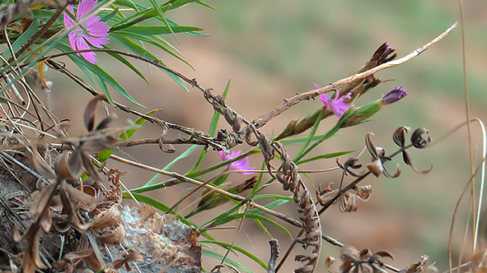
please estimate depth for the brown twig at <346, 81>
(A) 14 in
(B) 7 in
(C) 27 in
(A) 14 in
